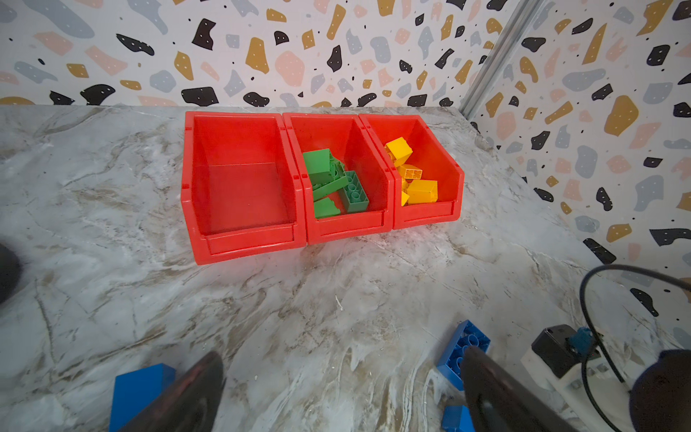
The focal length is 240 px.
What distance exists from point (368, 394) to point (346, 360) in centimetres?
3.7

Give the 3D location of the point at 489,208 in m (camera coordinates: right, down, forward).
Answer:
(0.276, -0.035, 0.449)

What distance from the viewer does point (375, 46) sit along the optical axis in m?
0.493

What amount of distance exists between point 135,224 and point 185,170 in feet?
0.354

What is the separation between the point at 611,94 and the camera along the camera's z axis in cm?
44.6

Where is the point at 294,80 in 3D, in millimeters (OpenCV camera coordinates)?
(-94, -280, 489)

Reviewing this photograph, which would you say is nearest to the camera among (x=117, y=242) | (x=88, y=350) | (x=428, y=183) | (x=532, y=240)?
(x=88, y=350)

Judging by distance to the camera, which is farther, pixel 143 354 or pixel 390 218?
pixel 390 218

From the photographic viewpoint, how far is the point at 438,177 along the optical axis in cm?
39.2

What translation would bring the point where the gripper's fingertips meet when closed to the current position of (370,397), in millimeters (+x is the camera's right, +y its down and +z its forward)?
(30, 108, 149)

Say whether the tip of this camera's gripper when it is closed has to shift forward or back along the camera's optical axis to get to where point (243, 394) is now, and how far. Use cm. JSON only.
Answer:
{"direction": "forward", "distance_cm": 12.9}

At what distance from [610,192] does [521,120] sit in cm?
23.1

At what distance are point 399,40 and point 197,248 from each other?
20.90 inches

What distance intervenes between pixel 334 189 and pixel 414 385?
245 mm

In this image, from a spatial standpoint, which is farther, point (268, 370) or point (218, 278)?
point (218, 278)

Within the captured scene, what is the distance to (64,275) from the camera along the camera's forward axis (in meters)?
0.247

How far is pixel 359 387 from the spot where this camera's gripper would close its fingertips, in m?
0.183

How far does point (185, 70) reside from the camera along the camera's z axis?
41.5 cm

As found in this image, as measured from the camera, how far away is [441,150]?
0.380 m

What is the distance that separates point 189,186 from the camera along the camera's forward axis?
0.799 ft

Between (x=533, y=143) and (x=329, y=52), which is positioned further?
(x=533, y=143)

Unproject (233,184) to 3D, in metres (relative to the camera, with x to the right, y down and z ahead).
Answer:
(-0.158, -0.059, 0.354)

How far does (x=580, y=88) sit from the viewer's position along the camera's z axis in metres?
0.482

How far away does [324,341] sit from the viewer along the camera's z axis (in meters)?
0.264

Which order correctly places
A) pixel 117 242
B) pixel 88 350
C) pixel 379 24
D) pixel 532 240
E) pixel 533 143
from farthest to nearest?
1. pixel 533 143
2. pixel 379 24
3. pixel 532 240
4. pixel 117 242
5. pixel 88 350

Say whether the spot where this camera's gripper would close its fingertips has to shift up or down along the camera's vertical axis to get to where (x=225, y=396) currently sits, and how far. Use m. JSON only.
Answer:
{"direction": "down", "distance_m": 0.092}

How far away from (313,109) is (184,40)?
234mm
